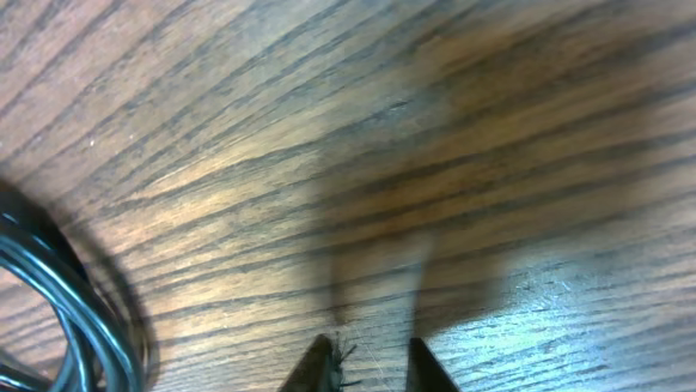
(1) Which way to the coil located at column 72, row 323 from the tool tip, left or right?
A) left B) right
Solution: A)
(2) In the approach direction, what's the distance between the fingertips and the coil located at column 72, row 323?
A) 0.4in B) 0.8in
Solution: B)
